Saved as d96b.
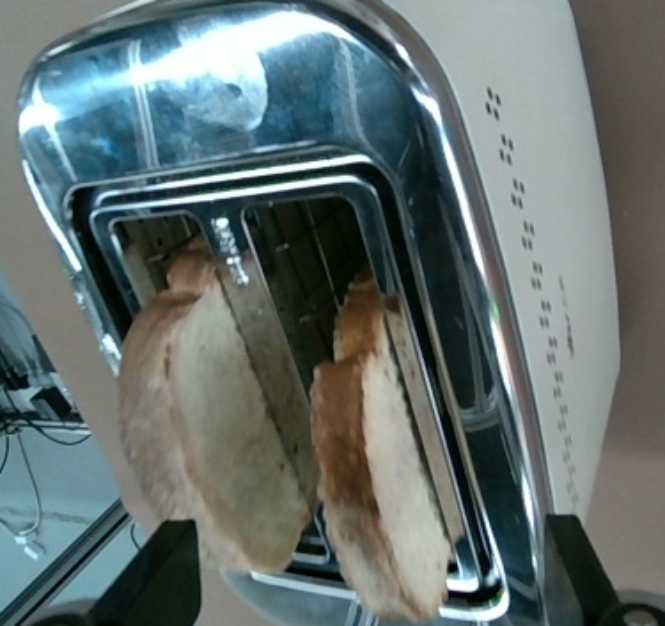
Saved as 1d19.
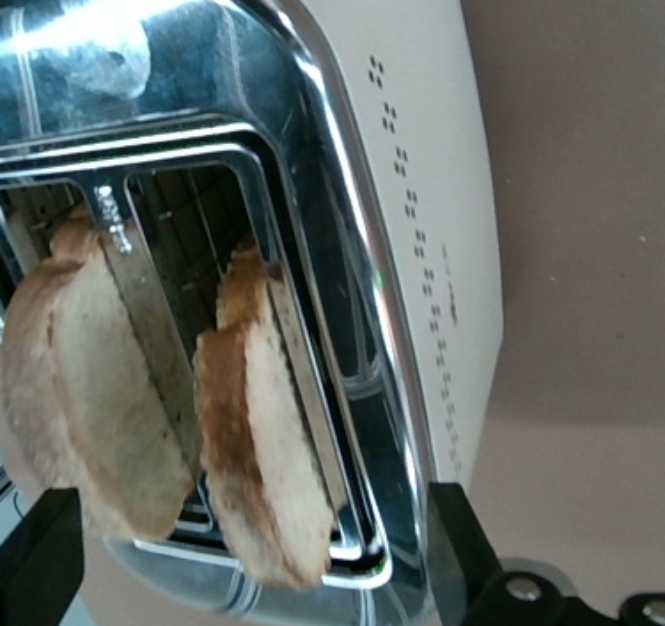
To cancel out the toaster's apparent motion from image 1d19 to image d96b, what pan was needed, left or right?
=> right
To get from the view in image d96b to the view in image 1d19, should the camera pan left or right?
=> right
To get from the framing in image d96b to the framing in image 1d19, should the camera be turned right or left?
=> right
